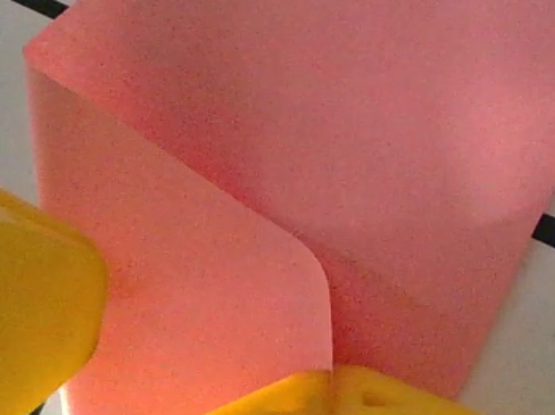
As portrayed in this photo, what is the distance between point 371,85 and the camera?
10.2 cm

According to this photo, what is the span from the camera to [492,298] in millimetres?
90

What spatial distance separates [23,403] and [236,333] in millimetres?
35

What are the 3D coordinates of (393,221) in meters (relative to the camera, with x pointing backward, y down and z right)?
(-0.097, 0.002, 0.018)

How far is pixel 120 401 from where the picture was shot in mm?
111

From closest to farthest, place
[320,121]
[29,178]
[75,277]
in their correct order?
[75,277] → [320,121] → [29,178]

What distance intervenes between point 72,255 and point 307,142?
0.043 m

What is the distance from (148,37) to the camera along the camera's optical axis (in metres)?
0.123

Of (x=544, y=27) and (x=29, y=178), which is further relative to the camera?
(x=29, y=178)

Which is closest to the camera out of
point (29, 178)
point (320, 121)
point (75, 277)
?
point (75, 277)

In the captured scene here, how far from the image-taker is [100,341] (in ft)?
0.374

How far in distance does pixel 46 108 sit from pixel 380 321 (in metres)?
0.082

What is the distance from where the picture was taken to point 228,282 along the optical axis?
0.105 metres

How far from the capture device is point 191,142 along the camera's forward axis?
0.115 meters

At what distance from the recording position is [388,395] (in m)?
0.081

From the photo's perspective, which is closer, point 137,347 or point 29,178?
point 137,347

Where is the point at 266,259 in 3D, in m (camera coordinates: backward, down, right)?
(-0.104, 0.008, -0.002)

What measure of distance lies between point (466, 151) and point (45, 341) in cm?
6.4

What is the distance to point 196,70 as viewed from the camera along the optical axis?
117 mm

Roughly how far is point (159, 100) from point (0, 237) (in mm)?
56

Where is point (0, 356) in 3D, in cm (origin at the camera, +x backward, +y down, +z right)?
(-7.2, 1.6, -3.1)

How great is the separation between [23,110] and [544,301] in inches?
4.29
